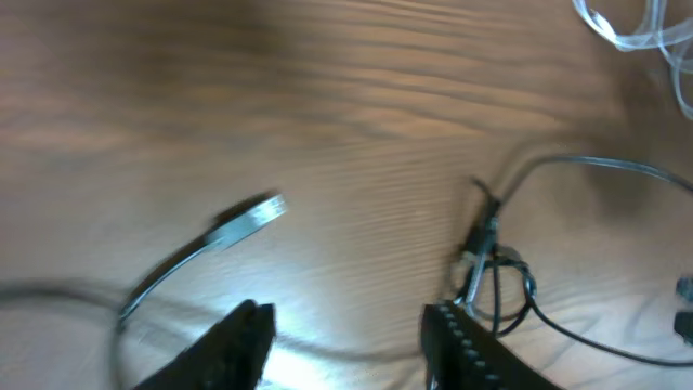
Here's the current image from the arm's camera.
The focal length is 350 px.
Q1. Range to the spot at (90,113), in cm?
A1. 17.5 cm

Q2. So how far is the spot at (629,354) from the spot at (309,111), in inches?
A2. 16.0 in

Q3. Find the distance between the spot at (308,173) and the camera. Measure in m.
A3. 0.219 m

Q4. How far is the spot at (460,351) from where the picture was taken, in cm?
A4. 7.2 cm

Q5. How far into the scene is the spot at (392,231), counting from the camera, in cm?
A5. 24.5 cm

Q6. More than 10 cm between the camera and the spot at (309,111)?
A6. yep

